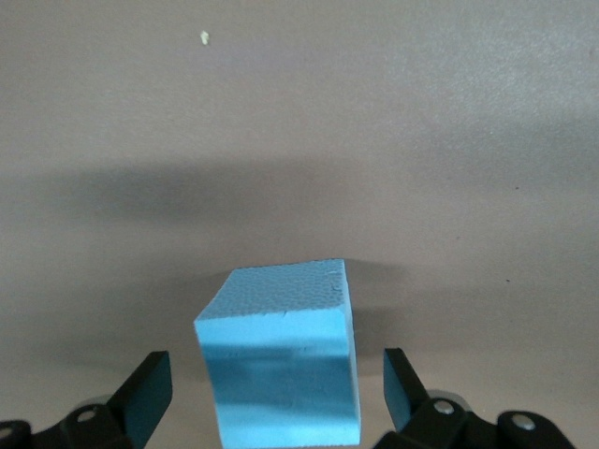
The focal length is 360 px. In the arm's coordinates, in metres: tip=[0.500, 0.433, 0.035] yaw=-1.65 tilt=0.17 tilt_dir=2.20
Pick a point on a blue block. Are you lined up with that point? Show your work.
Blue block: pixel (275, 331)
Spot straight below the gripper: (277, 357)
Offset right in the image ~ 0.005 m
Offset up in the image ~ 0.028 m
Image right, in the arm's axes = (cos(yaw), sin(yaw)) = (cos(-1.65), sin(-1.65)) = (-0.079, -0.997)
Image up, in the arm's axes = (-sin(yaw), cos(yaw)) = (0.997, -0.079)
Move = offset right * image right + offset up * image up = 0.005 * (-0.079, -0.997) + 0.028 * (0.997, -0.079) = (0.028, -0.007) m
Goal = tip + move = (0.500, 0.433) + (0.028, -0.007) = (0.528, 0.426) m
Distance to move = sqrt(0.028**2 + (-0.007)**2) = 0.029 m
Lined up (within 0.02 m)? 0.029 >= 0.02, so no
